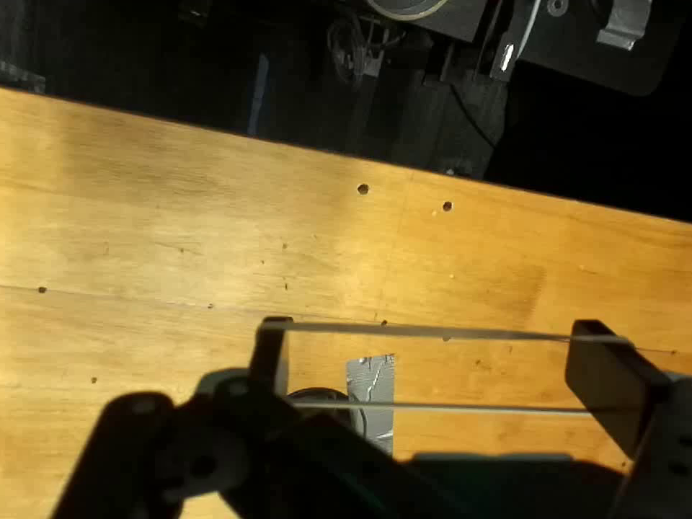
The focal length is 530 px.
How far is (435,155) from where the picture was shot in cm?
133.3

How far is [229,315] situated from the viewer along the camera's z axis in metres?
0.450

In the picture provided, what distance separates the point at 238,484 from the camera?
0.375ft

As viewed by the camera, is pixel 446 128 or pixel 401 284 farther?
pixel 446 128

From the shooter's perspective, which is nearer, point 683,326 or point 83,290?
point 83,290

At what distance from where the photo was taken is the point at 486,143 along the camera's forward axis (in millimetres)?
1356

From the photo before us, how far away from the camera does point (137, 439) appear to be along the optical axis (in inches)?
3.74

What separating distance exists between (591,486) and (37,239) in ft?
1.341

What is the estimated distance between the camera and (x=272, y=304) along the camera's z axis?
45.7 centimetres

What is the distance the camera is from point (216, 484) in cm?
11.3

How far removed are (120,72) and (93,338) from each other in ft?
2.799

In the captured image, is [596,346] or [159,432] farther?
[596,346]

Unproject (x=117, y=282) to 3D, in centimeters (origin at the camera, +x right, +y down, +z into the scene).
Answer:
(-18.1, 1.9, 41.5)

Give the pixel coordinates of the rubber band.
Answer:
(414, 332)

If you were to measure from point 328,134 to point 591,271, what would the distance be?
0.821 meters

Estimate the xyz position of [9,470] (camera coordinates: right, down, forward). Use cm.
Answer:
(-28.7, 18.0, 44.2)

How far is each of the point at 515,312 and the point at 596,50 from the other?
254 millimetres

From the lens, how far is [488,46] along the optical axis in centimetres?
47.5
